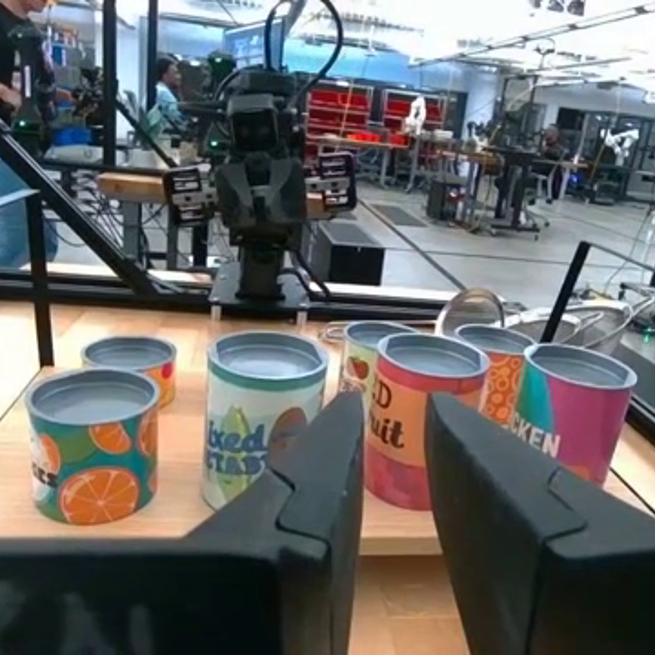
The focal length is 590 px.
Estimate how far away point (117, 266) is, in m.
0.715
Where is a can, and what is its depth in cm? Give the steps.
Location: (93, 403)
Opposite edges: (91, 368), (91, 523)
Size in the image = 523 − 368 = 155 px
True size ≈ 8.1 cm
Distance from the camera = focal length × true size ÷ size in the image = 590 × 8.1 ÷ 155 = 30.8 cm
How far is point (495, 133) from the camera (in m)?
4.382
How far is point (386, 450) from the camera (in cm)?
33.6
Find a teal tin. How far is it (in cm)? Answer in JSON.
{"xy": [266, 364], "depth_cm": 31.6}
